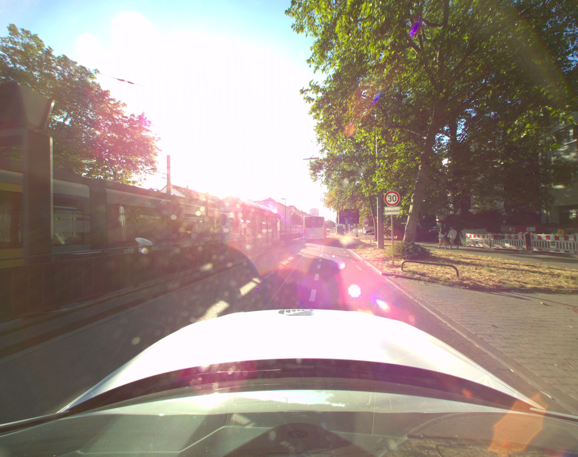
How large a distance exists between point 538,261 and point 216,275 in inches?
520

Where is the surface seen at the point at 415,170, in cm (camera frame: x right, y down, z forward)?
(653, -300, 1155)

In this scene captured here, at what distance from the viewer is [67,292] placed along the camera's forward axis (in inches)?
145

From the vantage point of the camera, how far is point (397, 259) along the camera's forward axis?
9854mm

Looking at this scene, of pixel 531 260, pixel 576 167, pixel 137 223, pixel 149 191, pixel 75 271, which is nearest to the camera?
pixel 75 271

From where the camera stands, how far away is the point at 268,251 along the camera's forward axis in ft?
46.0

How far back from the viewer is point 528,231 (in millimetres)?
13604

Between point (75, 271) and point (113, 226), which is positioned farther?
point (113, 226)

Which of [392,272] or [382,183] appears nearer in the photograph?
[392,272]

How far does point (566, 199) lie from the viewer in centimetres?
1584

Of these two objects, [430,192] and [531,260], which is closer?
[531,260]

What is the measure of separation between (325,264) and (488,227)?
1783cm

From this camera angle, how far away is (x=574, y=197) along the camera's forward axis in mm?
15331

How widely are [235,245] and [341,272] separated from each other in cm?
515

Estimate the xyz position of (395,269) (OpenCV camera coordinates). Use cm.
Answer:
(349, 143, 738)

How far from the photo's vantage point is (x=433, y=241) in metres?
25.2

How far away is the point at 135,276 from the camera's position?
4.96m

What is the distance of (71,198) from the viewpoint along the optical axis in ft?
19.7

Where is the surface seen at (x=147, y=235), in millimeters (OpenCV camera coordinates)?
(-5696, 326, 8473)

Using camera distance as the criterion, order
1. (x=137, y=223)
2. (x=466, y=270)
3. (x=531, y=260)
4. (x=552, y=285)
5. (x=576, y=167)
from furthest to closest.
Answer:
(x=576, y=167) > (x=531, y=260) > (x=137, y=223) > (x=466, y=270) > (x=552, y=285)

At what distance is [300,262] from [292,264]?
56 centimetres

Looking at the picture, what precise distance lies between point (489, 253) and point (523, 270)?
7506 mm

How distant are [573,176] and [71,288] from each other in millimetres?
27144
